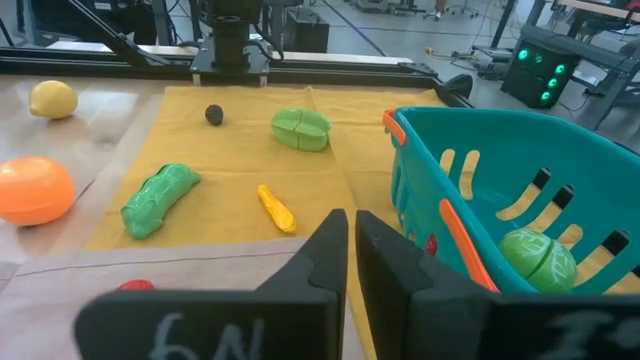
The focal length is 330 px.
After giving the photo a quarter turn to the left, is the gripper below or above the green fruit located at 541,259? Below.
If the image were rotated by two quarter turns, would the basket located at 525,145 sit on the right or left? Left.
